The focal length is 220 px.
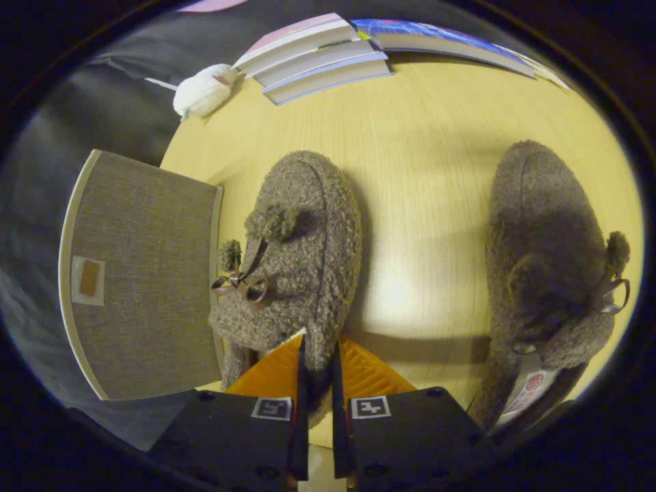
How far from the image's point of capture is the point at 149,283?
154 millimetres

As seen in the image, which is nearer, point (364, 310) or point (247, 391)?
point (247, 391)

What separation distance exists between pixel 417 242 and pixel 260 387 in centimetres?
14.4

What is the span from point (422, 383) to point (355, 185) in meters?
0.196

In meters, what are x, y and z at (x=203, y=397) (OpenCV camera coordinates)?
(-0.045, 0.063, 0.054)

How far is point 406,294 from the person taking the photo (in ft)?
0.505

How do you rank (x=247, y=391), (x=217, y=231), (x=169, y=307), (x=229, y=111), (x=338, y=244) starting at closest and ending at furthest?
(x=247, y=391) → (x=338, y=244) → (x=169, y=307) → (x=217, y=231) → (x=229, y=111)

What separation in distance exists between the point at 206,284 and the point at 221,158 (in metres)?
0.209

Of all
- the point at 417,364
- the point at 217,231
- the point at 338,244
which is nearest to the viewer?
the point at 338,244

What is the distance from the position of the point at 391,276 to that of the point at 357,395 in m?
0.106

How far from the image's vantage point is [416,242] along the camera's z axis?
0.157 metres

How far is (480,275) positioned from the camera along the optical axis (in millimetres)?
133

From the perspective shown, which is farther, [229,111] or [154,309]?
[229,111]

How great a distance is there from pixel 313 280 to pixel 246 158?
22.5cm

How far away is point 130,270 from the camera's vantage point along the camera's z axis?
13.7 cm

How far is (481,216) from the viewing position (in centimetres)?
13.8

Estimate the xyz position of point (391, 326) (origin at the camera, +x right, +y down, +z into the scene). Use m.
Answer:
(0.049, 0.069, 0.154)

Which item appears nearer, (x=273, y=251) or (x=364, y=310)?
(x=273, y=251)

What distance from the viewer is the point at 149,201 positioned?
16.3cm

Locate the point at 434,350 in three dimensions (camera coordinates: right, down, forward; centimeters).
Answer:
(8.1, 8.9, 13.6)

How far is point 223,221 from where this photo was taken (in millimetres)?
246

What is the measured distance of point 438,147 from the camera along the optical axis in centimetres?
15.7

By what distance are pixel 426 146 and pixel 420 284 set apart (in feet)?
0.432
